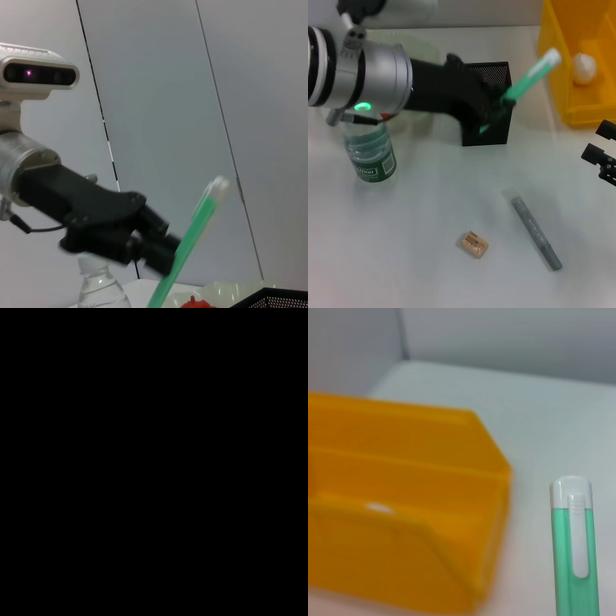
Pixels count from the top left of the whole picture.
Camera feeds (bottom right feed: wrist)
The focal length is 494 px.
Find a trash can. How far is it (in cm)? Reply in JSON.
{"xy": [364, 541], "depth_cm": 36.9}
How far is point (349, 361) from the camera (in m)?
0.651
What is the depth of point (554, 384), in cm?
72.0
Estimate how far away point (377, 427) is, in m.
0.474
